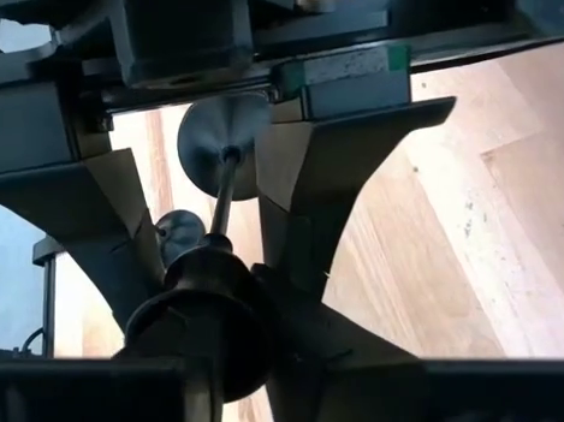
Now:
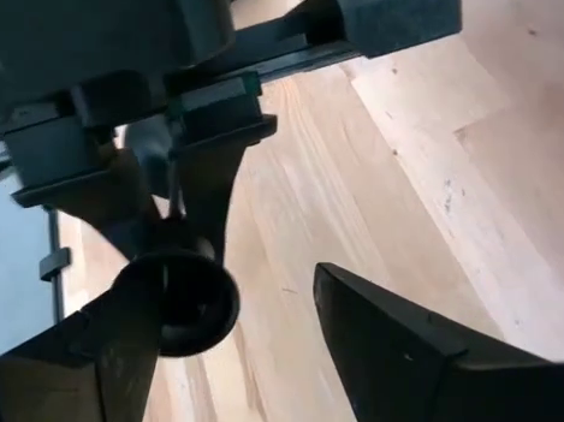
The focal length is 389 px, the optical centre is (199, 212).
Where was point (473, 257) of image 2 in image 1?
[489, 285]
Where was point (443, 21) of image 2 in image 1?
moved
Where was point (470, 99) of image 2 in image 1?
[500, 121]
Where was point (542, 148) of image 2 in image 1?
out of view
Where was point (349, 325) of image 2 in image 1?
on the gripper
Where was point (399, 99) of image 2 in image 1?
hidden
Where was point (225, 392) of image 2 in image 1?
hidden
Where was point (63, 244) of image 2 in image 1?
hidden
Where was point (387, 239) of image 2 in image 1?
[401, 258]
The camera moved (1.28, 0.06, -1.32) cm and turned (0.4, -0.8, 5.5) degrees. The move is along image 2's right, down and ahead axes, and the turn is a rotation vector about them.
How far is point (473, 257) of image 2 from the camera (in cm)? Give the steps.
Same point in image 1: (489, 285)
Lens distortion: small
Corrected for the turn = (489, 285) rotated by (-0.4, 0.8, -5.5) degrees = (504, 260)
Parallax in x = 504 − 473 = 31 px
Pixels from centre = 504 − 199 = 305 px
Depth = (focal length × move right − pixels from centre × move ahead) / parallax = (389 × 1.28 − 305 × (-1.32)) / 31 = (497.92 − (-402.6)) / 31 = 900.52 / 31 = 29.0 cm
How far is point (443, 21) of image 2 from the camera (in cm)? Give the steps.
Same point in image 1: it moved, so can't triangulate
Depth by eye ≈ 9.7 cm
